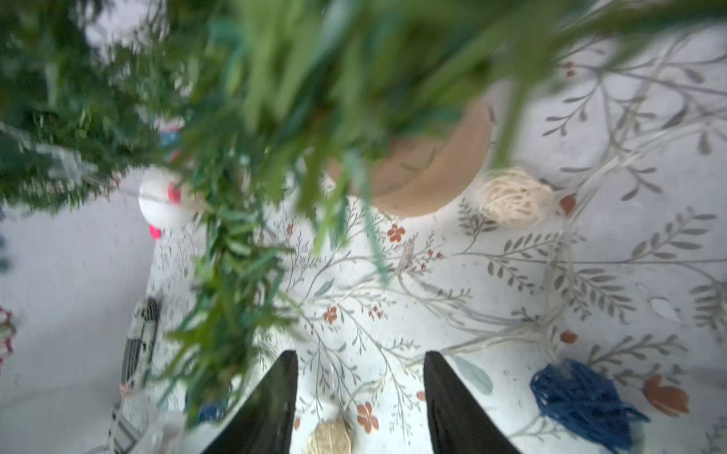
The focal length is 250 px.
For a student exercise: find the displacement, in the gripper frame, from the fingertips to the blue woven ball near [576, 398].
[A] right: 0.087 meters, down: 0.018 meters, forward: 0.001 meters [B] left: 0.087 meters, down: 0.018 meters, forward: 0.001 meters
[A]
